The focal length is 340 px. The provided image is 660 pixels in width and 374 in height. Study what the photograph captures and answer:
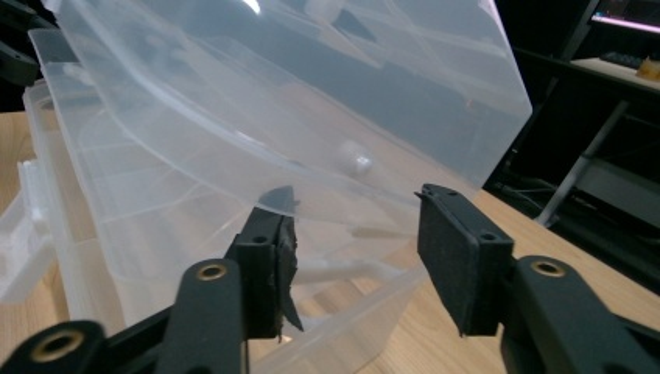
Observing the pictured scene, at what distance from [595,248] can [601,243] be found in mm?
67

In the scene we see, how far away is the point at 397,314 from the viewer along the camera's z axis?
22.4cm

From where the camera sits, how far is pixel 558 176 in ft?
5.932

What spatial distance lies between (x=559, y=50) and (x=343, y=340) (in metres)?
1.794

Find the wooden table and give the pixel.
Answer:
[436,334]

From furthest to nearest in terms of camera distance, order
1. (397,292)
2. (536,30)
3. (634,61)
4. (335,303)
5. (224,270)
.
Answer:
(536,30)
(634,61)
(335,303)
(397,292)
(224,270)

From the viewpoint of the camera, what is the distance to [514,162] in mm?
1924

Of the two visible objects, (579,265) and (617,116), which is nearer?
(579,265)

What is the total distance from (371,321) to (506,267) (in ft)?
0.452

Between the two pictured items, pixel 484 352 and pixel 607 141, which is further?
pixel 607 141

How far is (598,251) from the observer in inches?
57.57

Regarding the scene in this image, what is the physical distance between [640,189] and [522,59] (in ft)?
2.513

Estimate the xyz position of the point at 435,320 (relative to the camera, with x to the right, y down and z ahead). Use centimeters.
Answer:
(8.8, 10.9, 27.9)

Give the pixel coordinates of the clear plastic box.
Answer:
(234, 156)

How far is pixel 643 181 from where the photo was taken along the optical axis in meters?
1.250

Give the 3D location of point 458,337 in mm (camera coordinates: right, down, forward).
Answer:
(104, 119, 269)

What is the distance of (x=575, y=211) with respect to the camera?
5.572 feet

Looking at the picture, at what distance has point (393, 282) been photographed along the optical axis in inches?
7.02

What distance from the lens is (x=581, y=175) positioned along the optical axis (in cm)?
138.4
